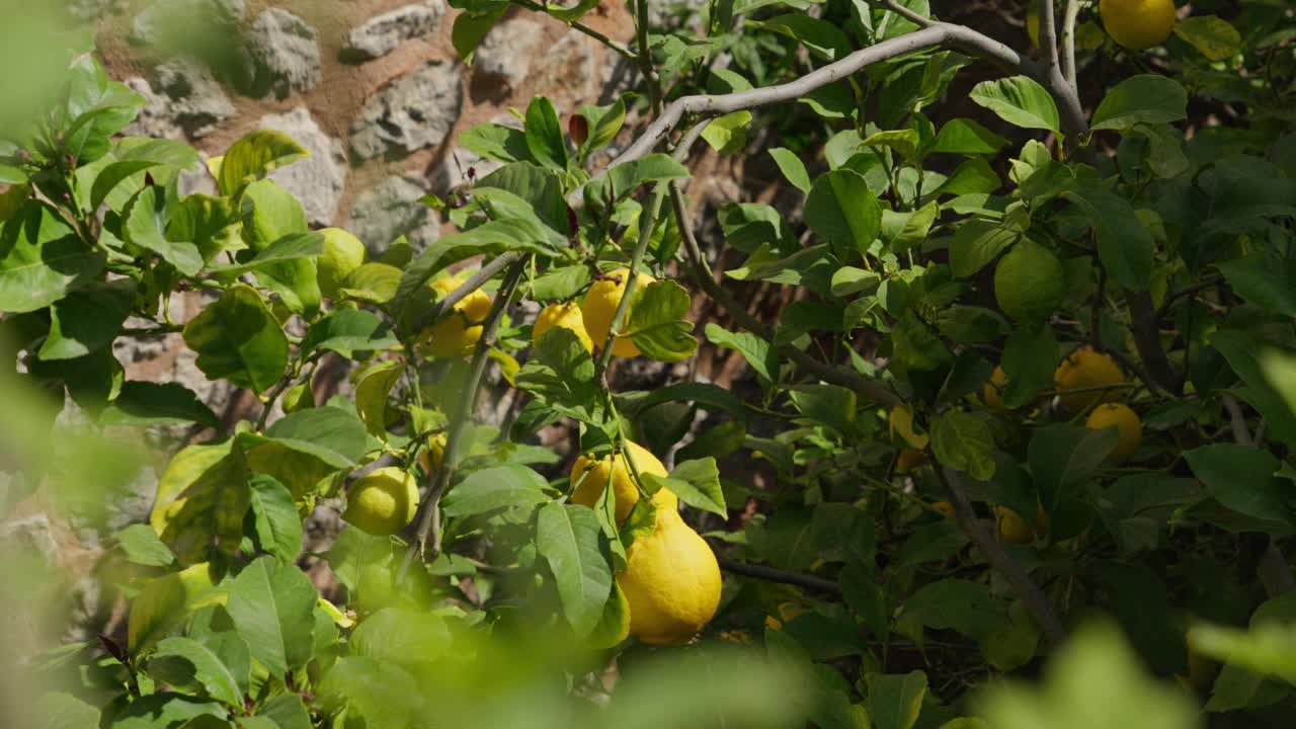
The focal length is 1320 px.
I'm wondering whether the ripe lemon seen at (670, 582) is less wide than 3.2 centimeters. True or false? false
